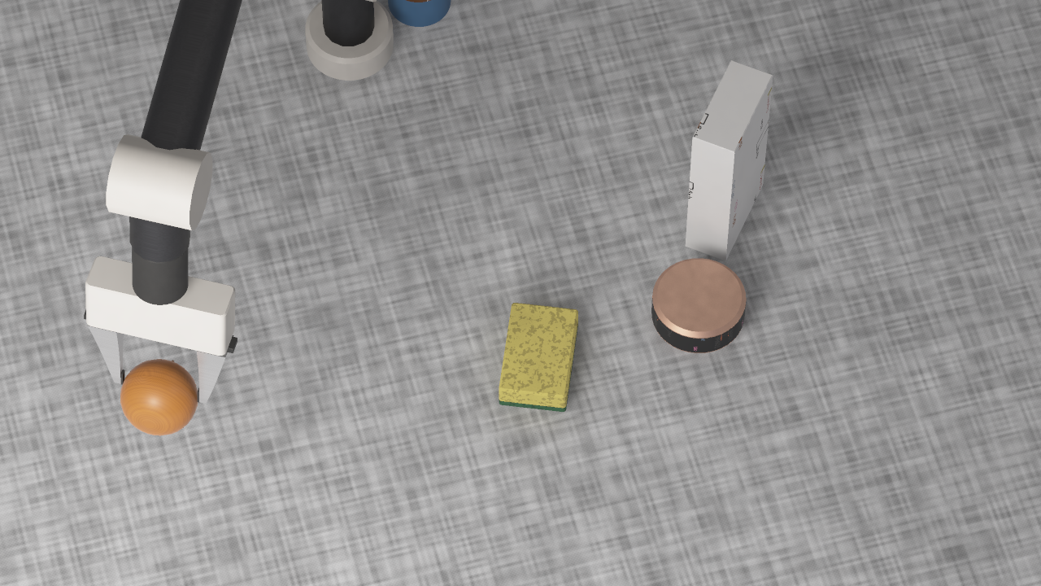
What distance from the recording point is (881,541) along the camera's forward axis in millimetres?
3883

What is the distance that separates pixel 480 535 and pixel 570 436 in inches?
5.07

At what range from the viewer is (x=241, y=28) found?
4.17 metres

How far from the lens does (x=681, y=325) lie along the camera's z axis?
395.8 cm

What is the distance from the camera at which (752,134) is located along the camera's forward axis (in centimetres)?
393.6

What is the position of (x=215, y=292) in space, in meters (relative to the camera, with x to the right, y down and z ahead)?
(-0.246, 0.000, 3.550)

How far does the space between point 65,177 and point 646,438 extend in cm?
60.3

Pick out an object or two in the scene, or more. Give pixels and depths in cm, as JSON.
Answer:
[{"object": "sponge", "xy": [538, 357], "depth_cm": 394.9}, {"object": "box", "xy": [728, 159], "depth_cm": 389.6}]

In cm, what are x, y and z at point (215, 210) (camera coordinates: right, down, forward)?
(-28.3, -7.6, 406.4)

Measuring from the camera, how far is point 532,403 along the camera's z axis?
394.4 centimetres

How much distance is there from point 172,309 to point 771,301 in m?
0.69

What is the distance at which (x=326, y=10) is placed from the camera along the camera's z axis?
4086 mm

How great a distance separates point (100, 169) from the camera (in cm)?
408.7

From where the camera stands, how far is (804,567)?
3.87 m

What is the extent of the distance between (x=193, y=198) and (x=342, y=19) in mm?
686
